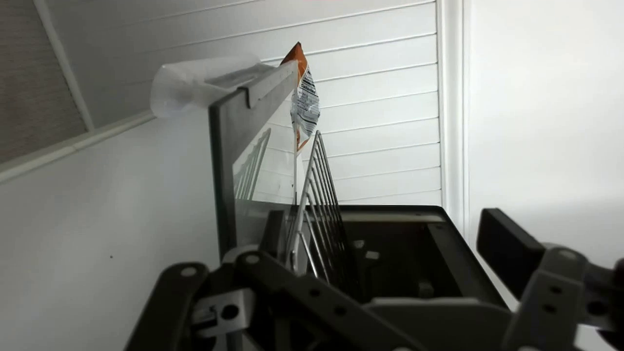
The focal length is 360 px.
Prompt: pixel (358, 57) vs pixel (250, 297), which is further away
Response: Pixel (358, 57)

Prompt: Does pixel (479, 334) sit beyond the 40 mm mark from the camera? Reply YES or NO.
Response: YES

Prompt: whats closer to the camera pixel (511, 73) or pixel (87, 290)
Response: Pixel (87, 290)

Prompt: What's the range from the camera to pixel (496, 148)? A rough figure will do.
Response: 1146 mm

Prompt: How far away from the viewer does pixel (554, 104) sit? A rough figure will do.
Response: 1088 mm

